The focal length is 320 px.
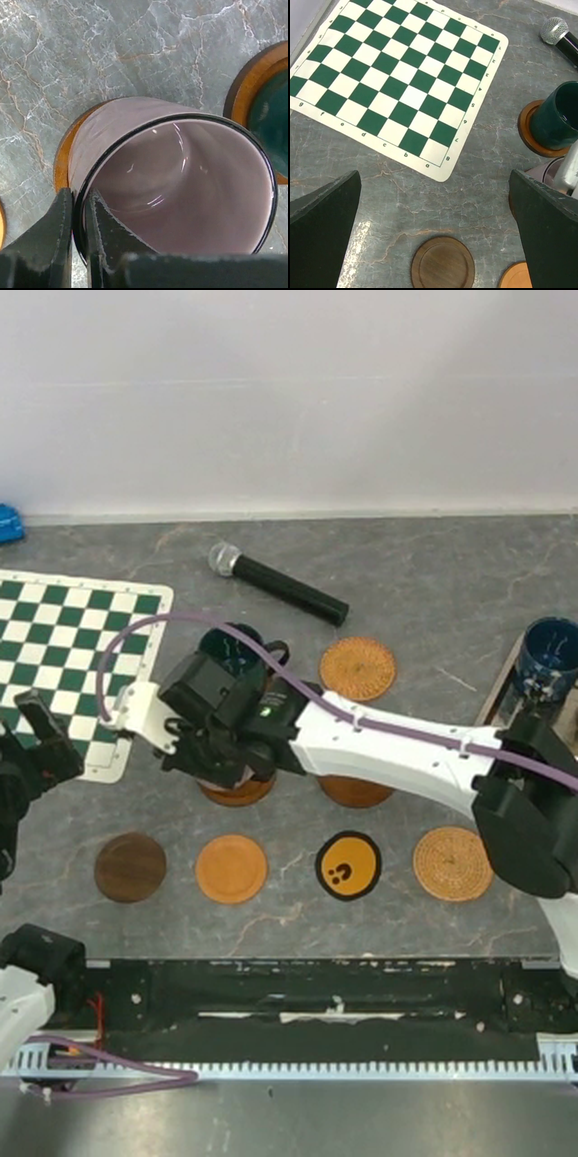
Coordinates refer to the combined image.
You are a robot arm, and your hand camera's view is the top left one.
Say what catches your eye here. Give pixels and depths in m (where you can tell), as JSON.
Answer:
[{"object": "wooden coaster", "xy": [284, 56], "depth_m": 0.251}, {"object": "clear glass cup", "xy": [175, 178]}, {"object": "brown coaster", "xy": [62, 159], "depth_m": 0.212}]

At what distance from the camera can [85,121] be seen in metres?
0.212

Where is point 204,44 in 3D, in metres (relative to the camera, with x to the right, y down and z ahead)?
(0.041, -0.069, 0.241)

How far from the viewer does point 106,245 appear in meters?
0.080

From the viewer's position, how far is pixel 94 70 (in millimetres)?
218

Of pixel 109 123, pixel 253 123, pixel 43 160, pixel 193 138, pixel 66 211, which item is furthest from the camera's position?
pixel 253 123

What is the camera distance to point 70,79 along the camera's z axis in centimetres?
21.4

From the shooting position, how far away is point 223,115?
0.843 feet

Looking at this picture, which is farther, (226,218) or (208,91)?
(208,91)

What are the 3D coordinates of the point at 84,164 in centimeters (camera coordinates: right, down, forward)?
(-2.5, 0.9, 13.4)

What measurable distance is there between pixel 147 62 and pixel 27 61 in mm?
81

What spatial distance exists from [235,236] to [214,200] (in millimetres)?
23

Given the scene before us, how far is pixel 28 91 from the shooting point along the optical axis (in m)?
0.206

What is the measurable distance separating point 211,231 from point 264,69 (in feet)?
0.440

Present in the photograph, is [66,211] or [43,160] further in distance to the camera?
[43,160]

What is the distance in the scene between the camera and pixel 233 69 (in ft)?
0.827

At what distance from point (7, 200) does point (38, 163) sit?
3.5cm

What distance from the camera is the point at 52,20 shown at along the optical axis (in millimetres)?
203
